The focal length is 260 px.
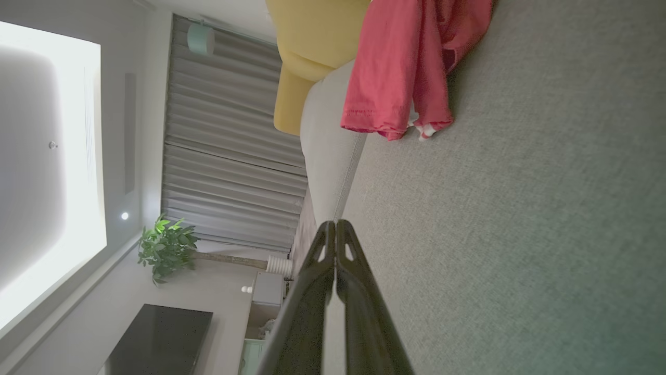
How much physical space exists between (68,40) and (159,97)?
119.7 cm

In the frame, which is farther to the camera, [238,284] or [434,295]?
[238,284]

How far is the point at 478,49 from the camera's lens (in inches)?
7.19

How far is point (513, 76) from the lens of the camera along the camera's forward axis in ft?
0.495

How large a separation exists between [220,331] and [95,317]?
123.2 cm

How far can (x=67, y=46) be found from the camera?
2.103 metres

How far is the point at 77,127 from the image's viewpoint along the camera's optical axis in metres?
2.484

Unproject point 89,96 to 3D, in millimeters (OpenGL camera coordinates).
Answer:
(-2447, 1124, -2460)

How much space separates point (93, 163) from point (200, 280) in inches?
70.69

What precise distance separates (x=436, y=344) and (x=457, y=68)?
0.677ft

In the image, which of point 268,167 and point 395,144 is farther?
point 268,167

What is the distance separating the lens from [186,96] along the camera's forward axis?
3342 millimetres

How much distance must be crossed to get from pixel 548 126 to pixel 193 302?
11.650 ft

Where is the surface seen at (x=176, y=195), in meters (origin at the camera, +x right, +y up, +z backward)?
(-2.375, 0.189, -3.838)

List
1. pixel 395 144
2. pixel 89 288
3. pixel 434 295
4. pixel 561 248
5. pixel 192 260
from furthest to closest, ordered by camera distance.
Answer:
pixel 192 260, pixel 89 288, pixel 395 144, pixel 434 295, pixel 561 248

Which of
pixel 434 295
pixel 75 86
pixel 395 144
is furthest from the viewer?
pixel 75 86

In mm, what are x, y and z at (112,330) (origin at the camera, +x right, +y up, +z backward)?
(-2173, -1205, -2429)

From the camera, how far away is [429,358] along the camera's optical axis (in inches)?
6.71

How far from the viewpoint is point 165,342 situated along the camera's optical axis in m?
2.384

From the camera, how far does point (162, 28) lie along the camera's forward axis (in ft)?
9.838

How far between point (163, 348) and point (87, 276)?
1.459m

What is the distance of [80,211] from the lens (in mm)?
2768

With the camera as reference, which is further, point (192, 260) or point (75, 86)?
point (192, 260)
